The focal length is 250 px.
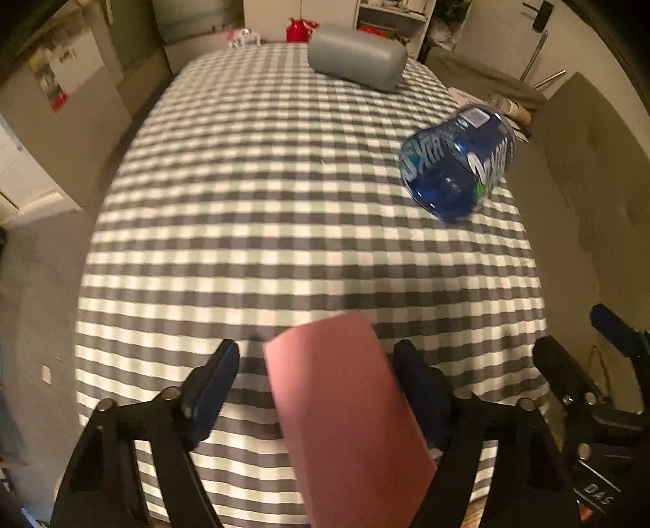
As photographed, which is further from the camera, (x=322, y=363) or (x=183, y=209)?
(x=183, y=209)

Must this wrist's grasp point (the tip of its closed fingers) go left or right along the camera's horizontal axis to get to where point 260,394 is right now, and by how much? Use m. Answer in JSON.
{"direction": "left", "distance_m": 0.031}

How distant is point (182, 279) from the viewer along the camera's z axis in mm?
146

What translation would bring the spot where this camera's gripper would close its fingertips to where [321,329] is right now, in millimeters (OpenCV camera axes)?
(2, -14, -32)

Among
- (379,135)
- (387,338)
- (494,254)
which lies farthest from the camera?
(379,135)

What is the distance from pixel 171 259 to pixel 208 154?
0.322 ft

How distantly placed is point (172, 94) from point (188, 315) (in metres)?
0.291

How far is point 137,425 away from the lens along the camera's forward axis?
0.056m

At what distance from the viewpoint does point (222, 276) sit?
0.489 ft

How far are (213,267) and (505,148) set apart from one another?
0.231m

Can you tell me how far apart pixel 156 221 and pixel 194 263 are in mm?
54

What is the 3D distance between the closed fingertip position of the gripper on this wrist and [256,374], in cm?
3.9

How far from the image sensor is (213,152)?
18.2cm

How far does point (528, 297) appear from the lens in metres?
0.155

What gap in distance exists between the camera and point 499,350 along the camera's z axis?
0.466ft

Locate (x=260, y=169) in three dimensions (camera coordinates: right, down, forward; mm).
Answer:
(-43, -84, 177)

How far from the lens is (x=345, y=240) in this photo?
0.530 ft

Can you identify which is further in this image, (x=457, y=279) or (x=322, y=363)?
(x=457, y=279)

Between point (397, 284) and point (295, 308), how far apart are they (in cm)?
6.6

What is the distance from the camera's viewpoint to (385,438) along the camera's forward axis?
3.11 inches

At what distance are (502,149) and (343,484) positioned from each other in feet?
0.727

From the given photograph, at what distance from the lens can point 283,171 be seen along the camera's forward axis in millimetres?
177

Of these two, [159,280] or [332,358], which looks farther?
[159,280]

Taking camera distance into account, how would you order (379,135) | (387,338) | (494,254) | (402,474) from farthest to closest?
(379,135), (494,254), (387,338), (402,474)

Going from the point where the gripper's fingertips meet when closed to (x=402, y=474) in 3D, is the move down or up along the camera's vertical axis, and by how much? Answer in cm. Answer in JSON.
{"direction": "down", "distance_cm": 4.2}

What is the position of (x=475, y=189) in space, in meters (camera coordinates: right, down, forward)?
(0.097, -0.054, 0.123)

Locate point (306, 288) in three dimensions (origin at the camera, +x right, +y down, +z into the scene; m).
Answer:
(-0.006, 0.007, 0.150)
